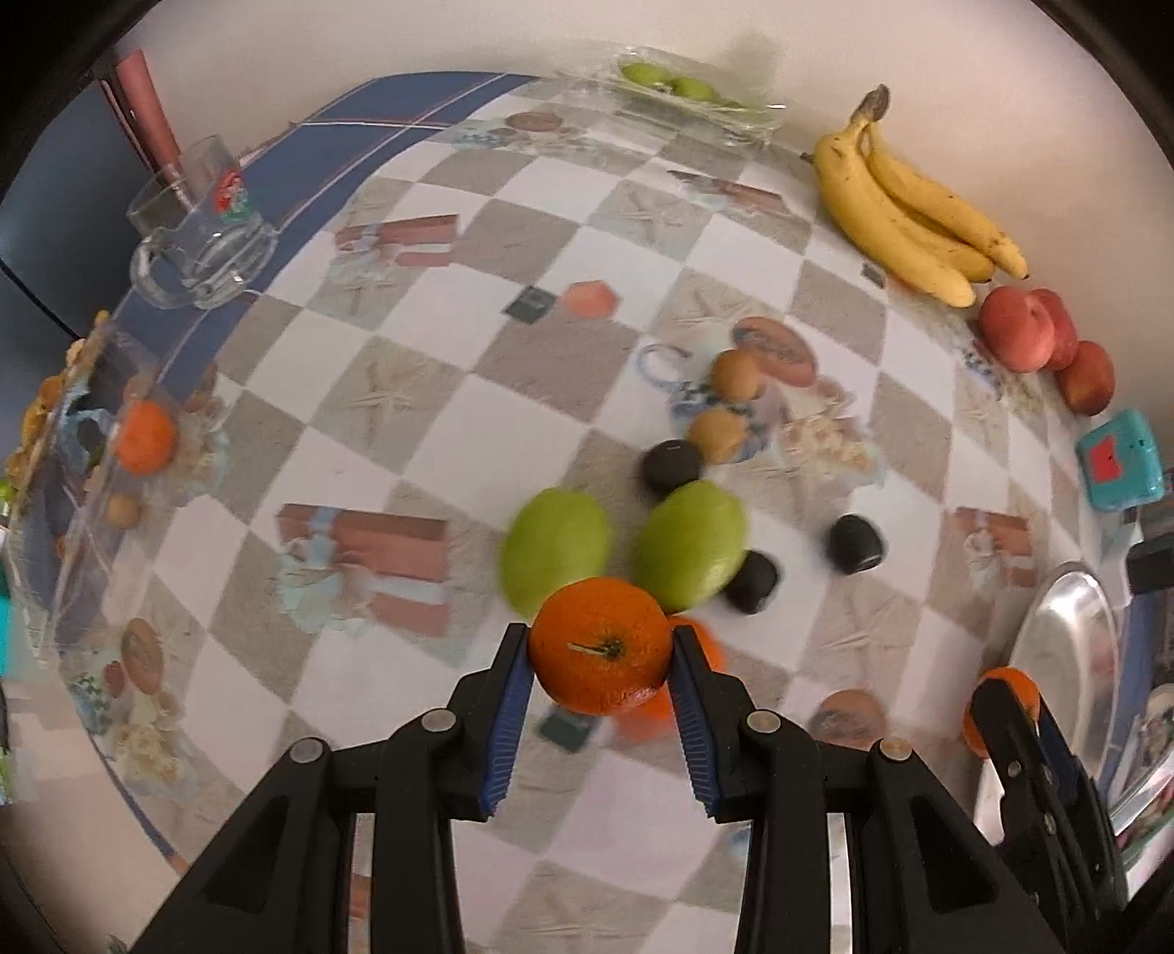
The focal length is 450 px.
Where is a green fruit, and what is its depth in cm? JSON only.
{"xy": [690, 548], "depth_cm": 15.6}
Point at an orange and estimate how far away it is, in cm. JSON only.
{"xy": [601, 637], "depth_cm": 9.7}
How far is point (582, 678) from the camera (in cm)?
9.5
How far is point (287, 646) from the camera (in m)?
0.168
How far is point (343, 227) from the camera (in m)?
0.231
